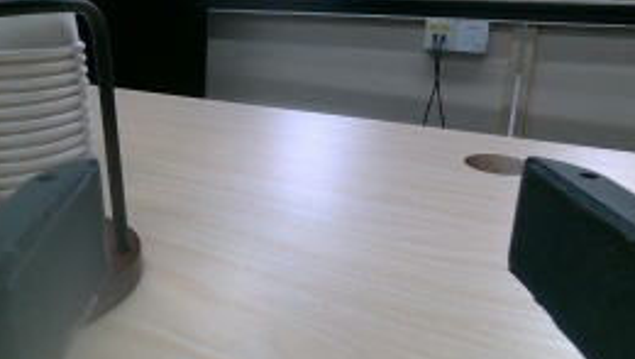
Q1. Of the two, pixel <511, 130> and pixel <499, 147>, which is closest to the camera?
A1. It's pixel <499, 147>.

Q2. Can you estimate how far pixel <384, 191> is from pixel <499, 147>, in centimetres? Round it.
A2. Looks like 15 centimetres.

Q3. Does the camera see pixel <589, 264> from a shorter distance than pixel <558, 74>?
A3. Yes.

Q4. Please tell me the depth of pixel <6, 111> as seen from the camera. In centimetres, please. Round it.
A4. Maybe 19 centimetres.

Q5. What's the camera's distance to pixel <84, 3>, in centimetres? Round it.
A5. Estimated at 20 centimetres.

Q6. What's the distance to pixel <384, 191> from the camera position, in centimetres? Round it.
A6. The camera is 36 centimetres from pixel <384, 191>.

Q7. What's the spatial distance between pixel <558, 74> and pixel <589, 264>, in centimetres? Round it.
A7. roughly 151 centimetres

